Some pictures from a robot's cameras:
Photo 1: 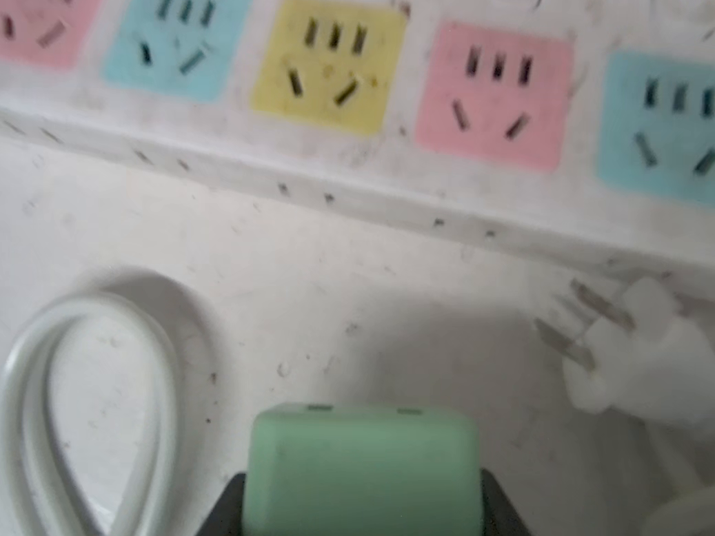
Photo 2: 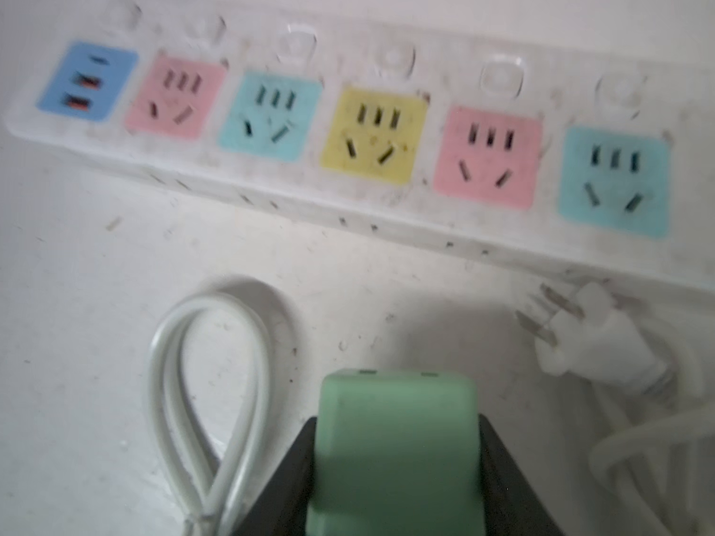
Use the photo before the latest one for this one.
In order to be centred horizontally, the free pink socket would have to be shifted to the left.
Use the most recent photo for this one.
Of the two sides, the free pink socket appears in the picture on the right.
